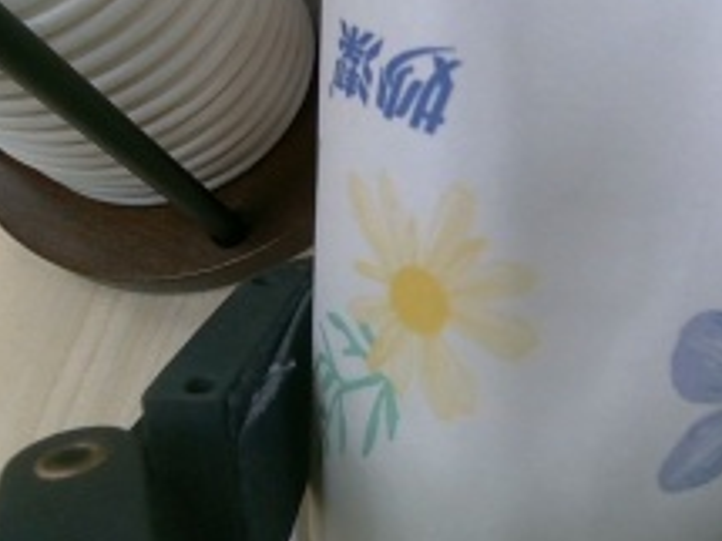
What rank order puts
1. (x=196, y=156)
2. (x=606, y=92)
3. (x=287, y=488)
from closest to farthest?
(x=606, y=92)
(x=287, y=488)
(x=196, y=156)

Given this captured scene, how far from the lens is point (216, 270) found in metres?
0.165

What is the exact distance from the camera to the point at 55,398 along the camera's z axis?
0.173 m

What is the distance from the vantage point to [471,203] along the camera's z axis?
4.9 cm

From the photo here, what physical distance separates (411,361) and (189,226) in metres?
0.120

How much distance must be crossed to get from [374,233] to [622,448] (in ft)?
0.079

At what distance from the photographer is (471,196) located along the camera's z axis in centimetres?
4.9

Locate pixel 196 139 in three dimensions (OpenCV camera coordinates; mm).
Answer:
(-31, -26, 149)

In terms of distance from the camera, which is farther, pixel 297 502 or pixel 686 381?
pixel 297 502

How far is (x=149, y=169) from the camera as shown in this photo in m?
0.128

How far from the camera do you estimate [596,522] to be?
52mm

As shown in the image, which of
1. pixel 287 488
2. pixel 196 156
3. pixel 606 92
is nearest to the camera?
pixel 606 92

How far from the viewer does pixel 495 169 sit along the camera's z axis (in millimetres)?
47

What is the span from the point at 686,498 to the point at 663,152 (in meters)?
0.026

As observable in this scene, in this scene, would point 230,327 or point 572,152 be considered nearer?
point 572,152

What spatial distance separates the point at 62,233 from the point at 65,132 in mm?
40

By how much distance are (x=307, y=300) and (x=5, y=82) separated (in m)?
0.073

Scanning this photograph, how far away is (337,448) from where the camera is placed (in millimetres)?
66

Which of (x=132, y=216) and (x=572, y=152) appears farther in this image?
(x=132, y=216)

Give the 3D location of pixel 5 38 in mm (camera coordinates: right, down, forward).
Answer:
(-42, -28, 94)

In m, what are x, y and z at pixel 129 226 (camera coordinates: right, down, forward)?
(-0.050, -0.010, 0.170)

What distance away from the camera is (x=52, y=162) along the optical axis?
0.154 m
